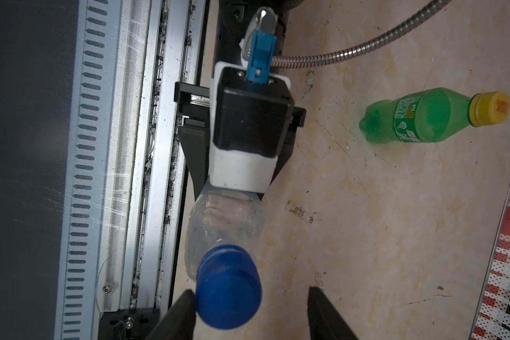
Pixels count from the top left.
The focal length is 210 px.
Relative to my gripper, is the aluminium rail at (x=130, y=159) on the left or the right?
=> Left.
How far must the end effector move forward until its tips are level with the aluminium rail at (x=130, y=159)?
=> 18.8 centimetres.
